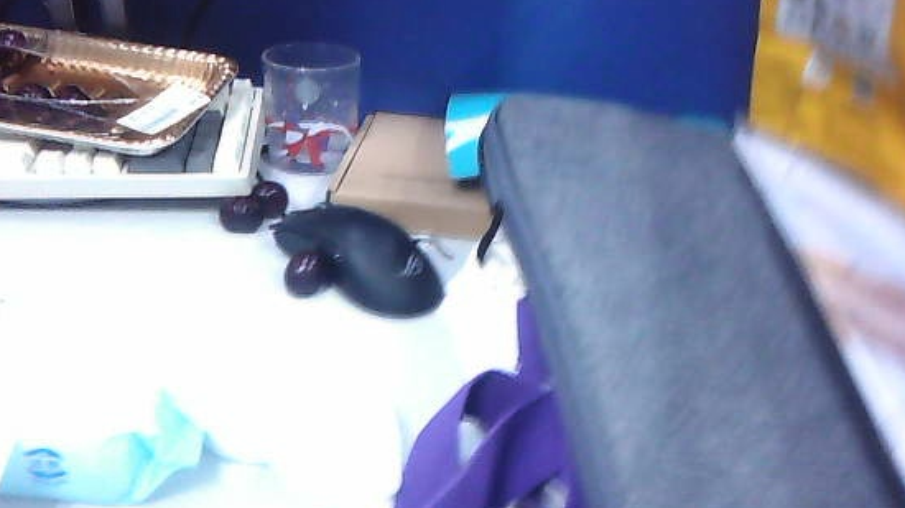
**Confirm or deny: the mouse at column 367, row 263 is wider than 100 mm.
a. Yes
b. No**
b

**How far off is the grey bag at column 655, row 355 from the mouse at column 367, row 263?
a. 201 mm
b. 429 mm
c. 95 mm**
a

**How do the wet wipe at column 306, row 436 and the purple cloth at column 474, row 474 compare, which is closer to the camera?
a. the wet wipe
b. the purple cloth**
b

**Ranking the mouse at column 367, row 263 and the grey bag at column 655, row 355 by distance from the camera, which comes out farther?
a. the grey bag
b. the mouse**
b

